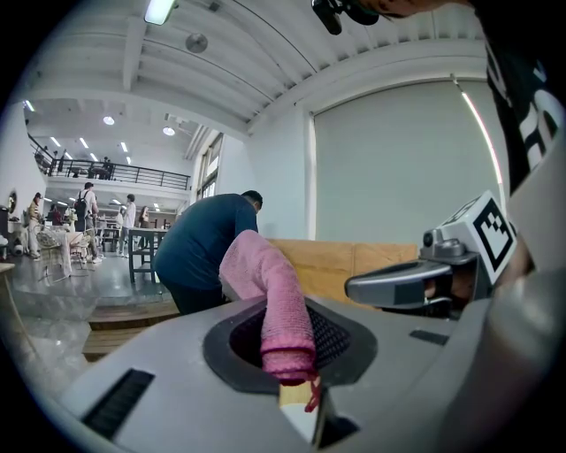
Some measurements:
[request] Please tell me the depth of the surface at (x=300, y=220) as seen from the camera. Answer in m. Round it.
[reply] I'd say 1.27m.
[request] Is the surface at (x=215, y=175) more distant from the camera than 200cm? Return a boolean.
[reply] True
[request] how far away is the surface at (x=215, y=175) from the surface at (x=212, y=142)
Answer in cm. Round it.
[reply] I'd say 244cm.
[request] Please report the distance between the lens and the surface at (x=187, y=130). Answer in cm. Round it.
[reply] 416cm.
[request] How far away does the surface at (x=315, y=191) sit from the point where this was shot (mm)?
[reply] Maybe 1343mm.
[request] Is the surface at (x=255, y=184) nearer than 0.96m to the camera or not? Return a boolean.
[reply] False
